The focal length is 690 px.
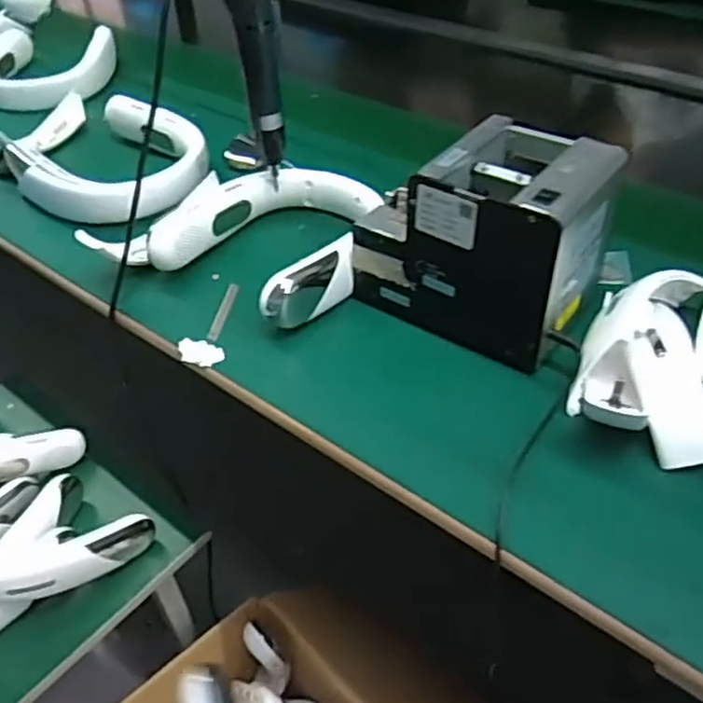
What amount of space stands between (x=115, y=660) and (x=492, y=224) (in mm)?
955

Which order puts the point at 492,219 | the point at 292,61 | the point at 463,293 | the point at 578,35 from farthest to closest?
the point at 292,61
the point at 578,35
the point at 463,293
the point at 492,219

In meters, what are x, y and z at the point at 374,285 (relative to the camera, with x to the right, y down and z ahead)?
(0.020, -0.059, 0.623)

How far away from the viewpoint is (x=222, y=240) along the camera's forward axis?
70.9 centimetres

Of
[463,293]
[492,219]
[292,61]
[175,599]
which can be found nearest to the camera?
[492,219]

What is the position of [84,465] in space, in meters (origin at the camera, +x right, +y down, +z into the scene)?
(-0.331, 0.142, 0.862)

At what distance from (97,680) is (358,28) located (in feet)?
7.15

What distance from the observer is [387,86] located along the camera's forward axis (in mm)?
2713

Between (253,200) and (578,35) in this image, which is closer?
(253,200)

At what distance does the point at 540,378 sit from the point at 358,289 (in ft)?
0.60

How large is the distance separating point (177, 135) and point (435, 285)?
43.0cm

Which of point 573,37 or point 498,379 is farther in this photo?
point 573,37

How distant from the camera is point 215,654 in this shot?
835 millimetres

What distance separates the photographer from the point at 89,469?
86.4 centimetres

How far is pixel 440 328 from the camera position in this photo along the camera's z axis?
60.1 centimetres

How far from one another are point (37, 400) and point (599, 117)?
5.412ft

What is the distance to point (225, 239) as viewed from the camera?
71.4 cm

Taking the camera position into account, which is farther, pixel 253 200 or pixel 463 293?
pixel 253 200

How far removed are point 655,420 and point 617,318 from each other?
0.303 ft

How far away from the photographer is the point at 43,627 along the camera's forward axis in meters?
0.73

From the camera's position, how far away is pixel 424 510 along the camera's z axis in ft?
1.59

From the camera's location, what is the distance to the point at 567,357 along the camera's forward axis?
22.41 inches

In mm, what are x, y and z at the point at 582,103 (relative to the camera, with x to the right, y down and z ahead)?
(676, -726, 2037)
